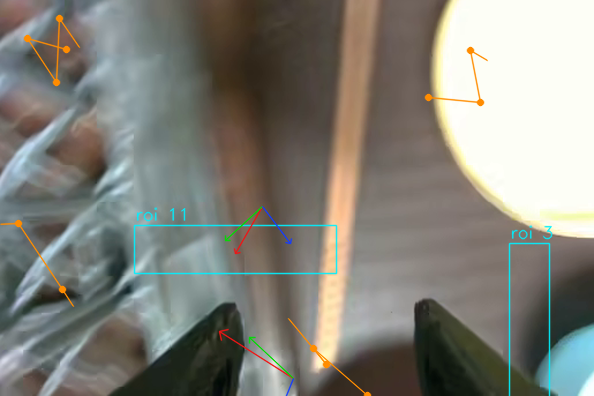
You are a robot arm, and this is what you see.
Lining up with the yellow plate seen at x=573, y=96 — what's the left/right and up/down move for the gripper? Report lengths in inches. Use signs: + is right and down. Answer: (+6.4, -0.8)
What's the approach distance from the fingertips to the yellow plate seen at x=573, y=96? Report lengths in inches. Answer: 6.7
